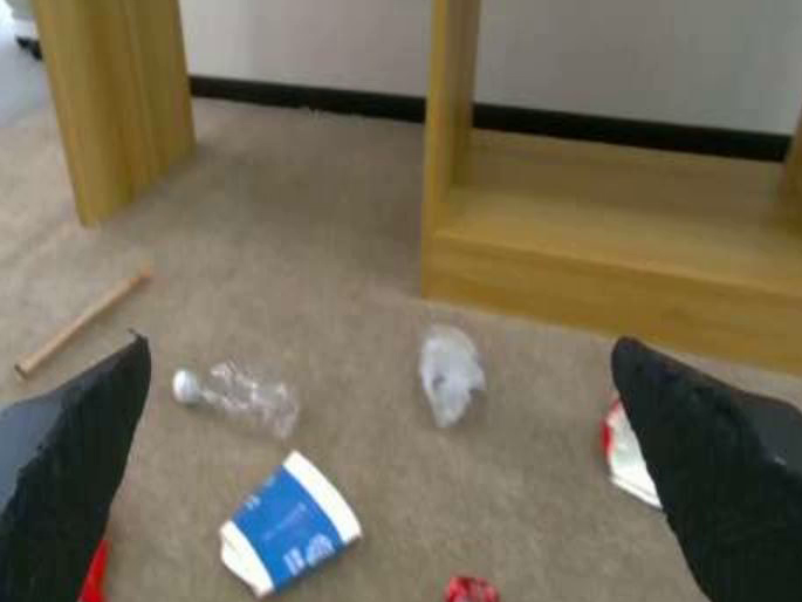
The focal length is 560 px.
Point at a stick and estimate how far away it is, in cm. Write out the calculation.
Pixel: (27, 366)
Edges: (17, 373), (149, 266)
Span in pixels = √((149 - 17)² + (373 - 266)²) = 170 px
Actual span ≈ 25.6 cm
Depth = focal length · actual span / span in pixels = 560 · 25.6 / 170 = 84.3 cm
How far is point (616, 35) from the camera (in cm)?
120.6
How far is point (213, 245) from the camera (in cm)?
104.2
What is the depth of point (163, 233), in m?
1.077
